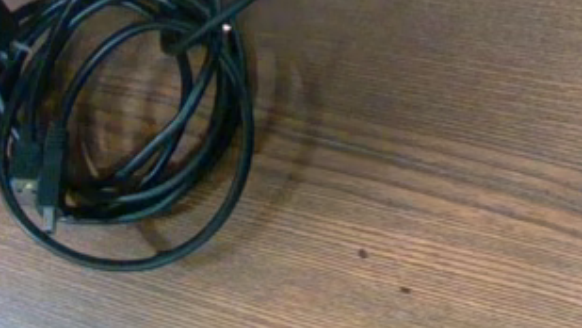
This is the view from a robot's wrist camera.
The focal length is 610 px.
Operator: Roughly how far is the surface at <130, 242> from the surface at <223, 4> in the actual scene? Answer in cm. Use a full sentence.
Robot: The surface at <223, 4> lies at a distance from the surface at <130, 242> of about 13.4 cm.
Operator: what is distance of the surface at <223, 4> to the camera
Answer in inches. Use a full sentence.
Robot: The camera is separated from the surface at <223, 4> by 13.7 in.
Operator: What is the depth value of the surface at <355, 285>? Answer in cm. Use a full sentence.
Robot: From where the picture was taken, the surface at <355, 285> is about 27.4 cm away.
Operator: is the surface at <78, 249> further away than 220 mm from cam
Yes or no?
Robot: Yes
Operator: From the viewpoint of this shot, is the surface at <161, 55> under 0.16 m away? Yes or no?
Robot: No
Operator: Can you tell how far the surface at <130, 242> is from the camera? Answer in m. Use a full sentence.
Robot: Seen from the camera, the surface at <130, 242> lies at a depth of 0.324 m.
